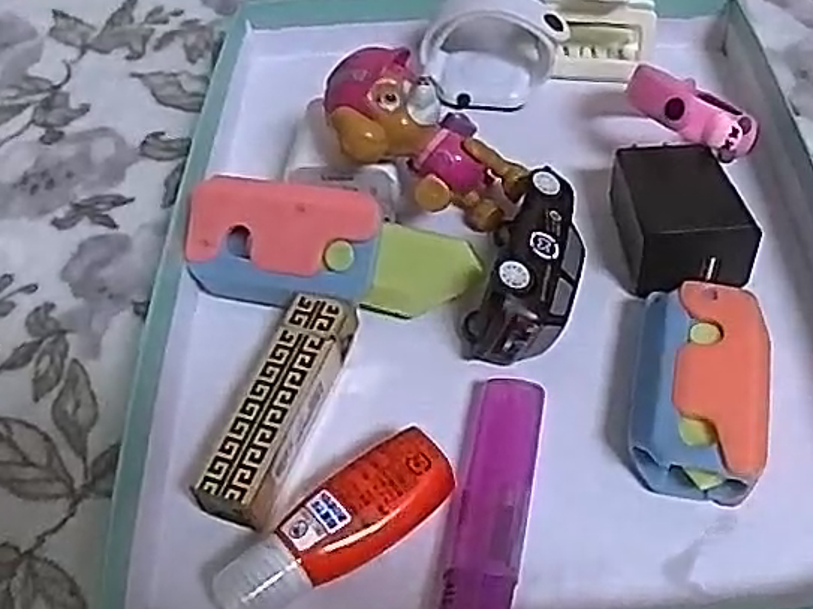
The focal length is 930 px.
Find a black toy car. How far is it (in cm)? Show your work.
Position in the image: (532, 265)
Opposite edges: (492, 256), (579, 290)
Size in pixels = √((579 - 492)² + (290 - 256)²) = 93 px
Real size ≈ 3.0 cm
Distance = focal length · real size / size in pixels = 930 · 3.0 / 93 = 30.0 cm
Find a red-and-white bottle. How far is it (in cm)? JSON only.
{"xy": [352, 519], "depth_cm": 24.8}
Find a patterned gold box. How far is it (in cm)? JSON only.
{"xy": [277, 407], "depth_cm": 27.5}
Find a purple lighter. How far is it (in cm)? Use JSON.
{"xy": [494, 505], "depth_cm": 26.0}
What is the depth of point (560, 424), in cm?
28.7
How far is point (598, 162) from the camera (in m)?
0.360
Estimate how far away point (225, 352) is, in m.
0.308
